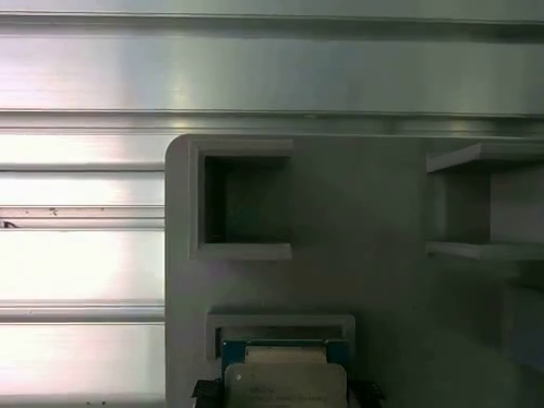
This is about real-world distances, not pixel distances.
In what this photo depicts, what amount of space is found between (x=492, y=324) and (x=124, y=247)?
6.23 inches

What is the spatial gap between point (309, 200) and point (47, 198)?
0.11m

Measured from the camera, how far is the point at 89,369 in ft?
0.58

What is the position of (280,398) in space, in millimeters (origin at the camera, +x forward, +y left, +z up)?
(141, -3, -65)

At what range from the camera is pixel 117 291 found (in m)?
0.18

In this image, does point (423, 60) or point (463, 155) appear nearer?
point (463, 155)

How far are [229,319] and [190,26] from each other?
121 millimetres

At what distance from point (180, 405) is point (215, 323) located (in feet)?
0.14

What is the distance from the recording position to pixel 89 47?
0.589ft

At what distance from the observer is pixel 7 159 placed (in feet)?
0.58

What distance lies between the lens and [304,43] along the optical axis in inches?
7.30

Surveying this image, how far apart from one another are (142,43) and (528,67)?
0.541 ft

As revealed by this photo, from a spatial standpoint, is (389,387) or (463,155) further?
(389,387)

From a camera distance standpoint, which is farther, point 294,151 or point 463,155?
point 294,151

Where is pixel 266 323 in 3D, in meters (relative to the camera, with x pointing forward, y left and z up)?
(0.163, 0.002, -0.046)

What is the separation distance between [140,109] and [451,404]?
181 mm

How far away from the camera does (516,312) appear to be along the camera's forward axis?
0.18m

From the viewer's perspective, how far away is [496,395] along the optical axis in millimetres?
180

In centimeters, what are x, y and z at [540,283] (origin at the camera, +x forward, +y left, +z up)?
(18.2, -11.3, -3.4)

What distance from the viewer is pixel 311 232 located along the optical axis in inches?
6.97

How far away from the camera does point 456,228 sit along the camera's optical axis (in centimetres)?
18.0
